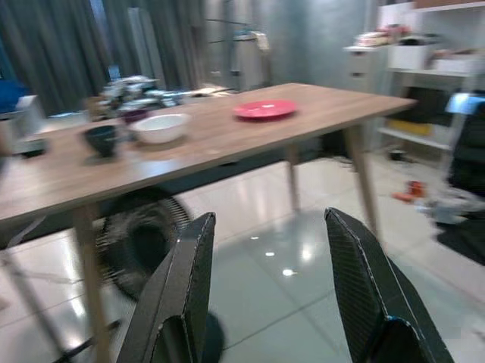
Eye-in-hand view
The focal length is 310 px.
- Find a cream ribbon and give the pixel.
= not in this picture
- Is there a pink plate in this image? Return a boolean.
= true
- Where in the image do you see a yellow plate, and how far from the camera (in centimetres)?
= yellow plate not found
